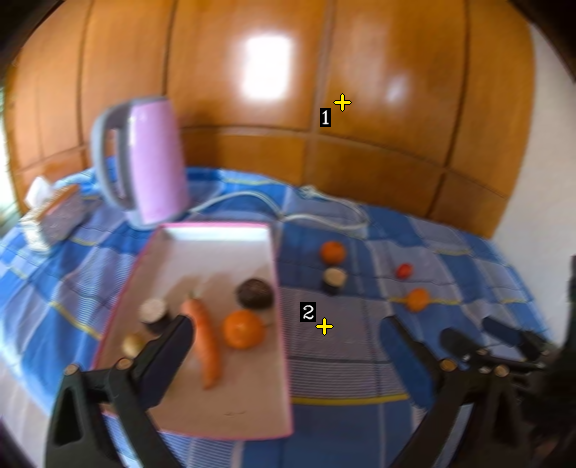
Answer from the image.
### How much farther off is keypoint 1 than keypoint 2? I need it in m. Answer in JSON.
{"estimate_m": 0.158}

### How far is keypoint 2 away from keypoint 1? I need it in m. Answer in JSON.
{"estimate_m": 0.462}

